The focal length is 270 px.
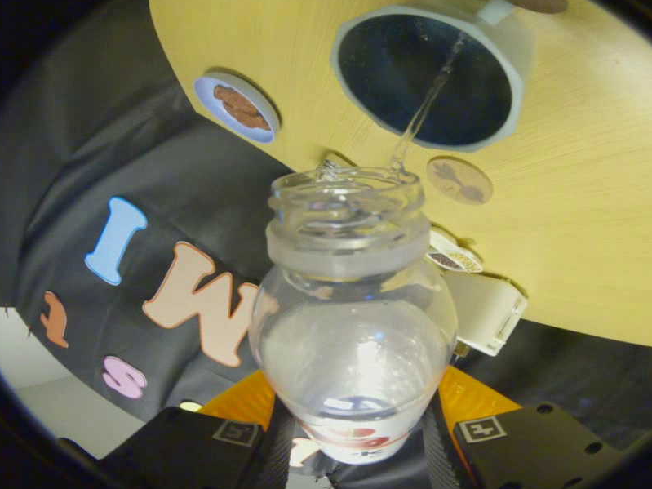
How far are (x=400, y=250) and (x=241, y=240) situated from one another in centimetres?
71.1

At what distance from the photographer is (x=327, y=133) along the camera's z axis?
1.236ft

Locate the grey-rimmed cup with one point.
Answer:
(428, 74)

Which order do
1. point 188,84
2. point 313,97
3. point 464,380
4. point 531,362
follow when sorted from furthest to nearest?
point 531,362
point 188,84
point 313,97
point 464,380

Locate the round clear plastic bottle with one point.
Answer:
[352, 334]

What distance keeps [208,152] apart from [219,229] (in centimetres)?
26.8

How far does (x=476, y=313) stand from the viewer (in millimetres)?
405

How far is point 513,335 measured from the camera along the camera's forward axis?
2.249 ft

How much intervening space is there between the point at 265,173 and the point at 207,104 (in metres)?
0.327

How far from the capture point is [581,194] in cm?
14.8

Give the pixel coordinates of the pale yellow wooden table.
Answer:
[616,195]

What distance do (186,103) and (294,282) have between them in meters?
0.909

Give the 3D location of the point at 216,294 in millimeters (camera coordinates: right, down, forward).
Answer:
(-321, 160, 721)

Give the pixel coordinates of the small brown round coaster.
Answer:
(459, 180)

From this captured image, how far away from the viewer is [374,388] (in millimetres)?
68

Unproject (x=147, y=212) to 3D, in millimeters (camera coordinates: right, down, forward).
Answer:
(-552, -115, 682)

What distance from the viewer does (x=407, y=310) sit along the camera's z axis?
0.236ft

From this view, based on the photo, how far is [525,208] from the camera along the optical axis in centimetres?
22.6

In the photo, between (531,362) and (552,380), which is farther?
(531,362)

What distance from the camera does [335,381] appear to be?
7.0 centimetres

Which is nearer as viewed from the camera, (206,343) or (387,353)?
(387,353)
